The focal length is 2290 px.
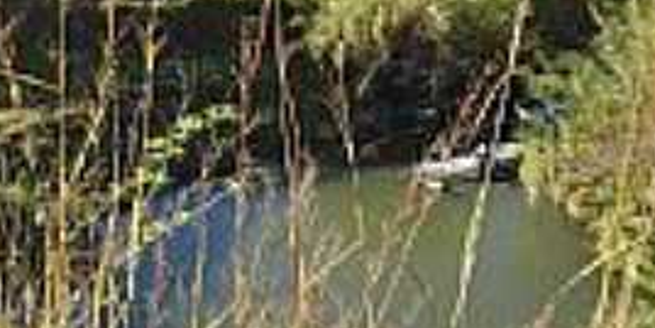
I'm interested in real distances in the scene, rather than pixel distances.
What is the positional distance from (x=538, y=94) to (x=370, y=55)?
89 cm

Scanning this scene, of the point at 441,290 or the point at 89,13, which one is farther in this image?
the point at 89,13

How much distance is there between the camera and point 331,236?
4.95m

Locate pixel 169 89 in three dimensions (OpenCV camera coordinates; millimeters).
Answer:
(-659, -312, 9571)

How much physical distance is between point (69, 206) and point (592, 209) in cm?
506

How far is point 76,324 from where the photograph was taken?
13.2 ft

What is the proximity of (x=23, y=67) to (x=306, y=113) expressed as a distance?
1198 mm

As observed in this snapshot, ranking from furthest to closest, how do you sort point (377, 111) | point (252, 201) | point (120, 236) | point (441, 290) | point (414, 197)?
point (377, 111), point (441, 290), point (252, 201), point (120, 236), point (414, 197)

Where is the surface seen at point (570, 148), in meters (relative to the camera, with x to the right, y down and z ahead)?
(0.91, -0.06, 8.54)

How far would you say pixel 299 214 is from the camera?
3.53m

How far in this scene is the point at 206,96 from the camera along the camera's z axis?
31.2 feet

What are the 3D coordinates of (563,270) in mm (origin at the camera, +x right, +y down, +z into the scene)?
(836, 377, 8109)

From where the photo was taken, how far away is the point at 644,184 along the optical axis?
290 inches

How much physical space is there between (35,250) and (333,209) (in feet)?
9.80

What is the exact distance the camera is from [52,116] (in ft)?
27.9

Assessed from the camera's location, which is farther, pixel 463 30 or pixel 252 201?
pixel 463 30

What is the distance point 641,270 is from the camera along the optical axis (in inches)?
294

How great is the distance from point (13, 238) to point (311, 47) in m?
5.99

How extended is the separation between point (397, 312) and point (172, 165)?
2258 mm

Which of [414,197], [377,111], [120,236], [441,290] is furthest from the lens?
[377,111]

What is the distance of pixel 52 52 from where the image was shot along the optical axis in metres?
9.42

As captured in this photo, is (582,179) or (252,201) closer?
(252,201)

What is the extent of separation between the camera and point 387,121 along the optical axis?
31.1 feet
